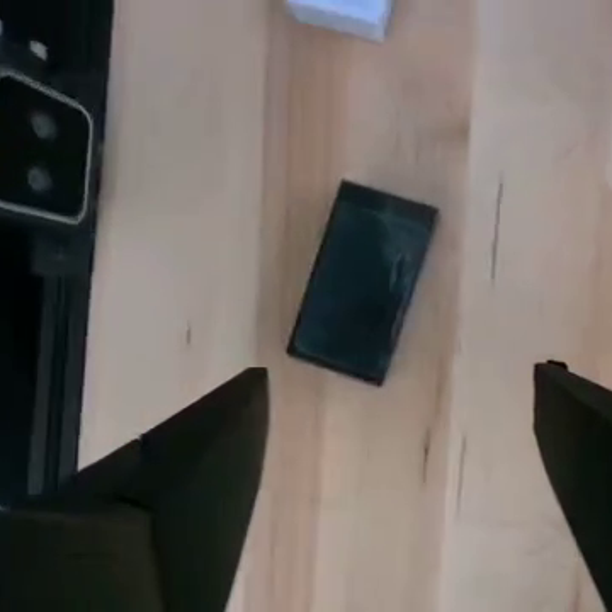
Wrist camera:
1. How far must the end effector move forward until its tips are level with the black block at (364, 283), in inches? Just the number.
3.0
